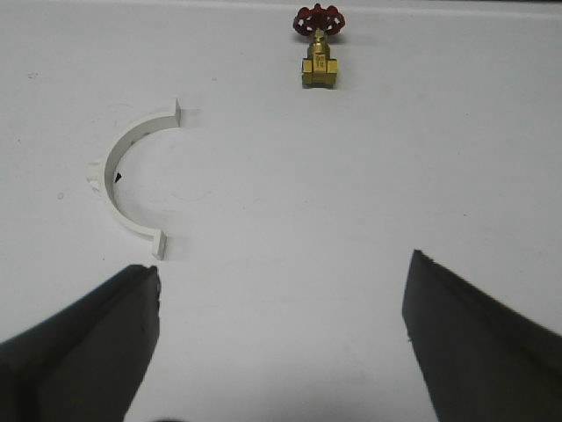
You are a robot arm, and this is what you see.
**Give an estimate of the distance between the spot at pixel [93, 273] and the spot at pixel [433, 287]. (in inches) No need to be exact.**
Close to 13 inches.

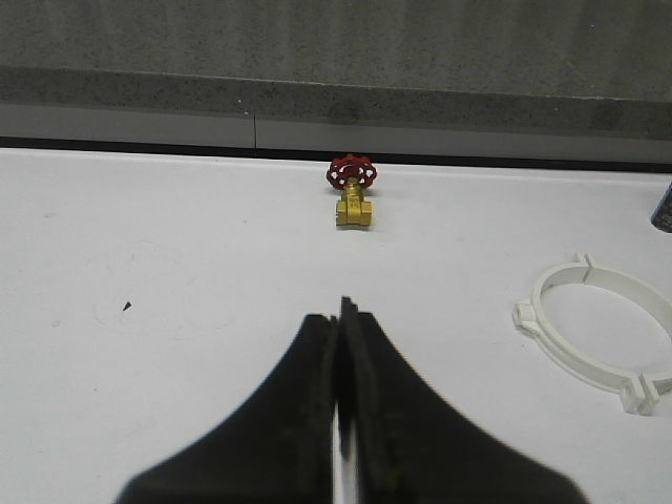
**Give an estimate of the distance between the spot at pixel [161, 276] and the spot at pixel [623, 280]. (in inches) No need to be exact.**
Close to 16 inches.

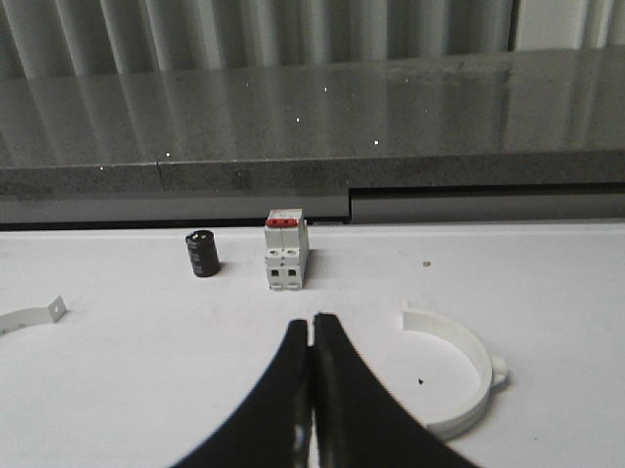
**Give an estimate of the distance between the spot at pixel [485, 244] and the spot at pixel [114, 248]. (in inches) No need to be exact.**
Close to 18 inches.

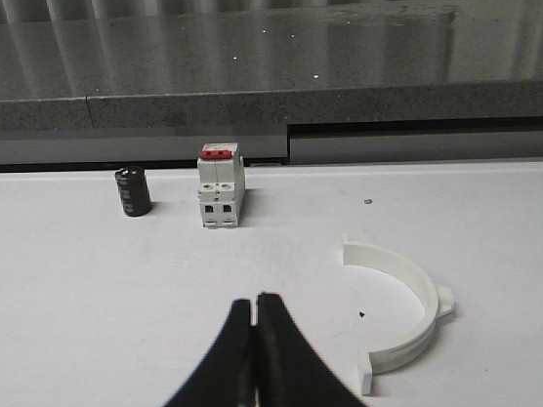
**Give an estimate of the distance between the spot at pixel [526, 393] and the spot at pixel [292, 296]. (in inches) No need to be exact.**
Close to 7 inches.

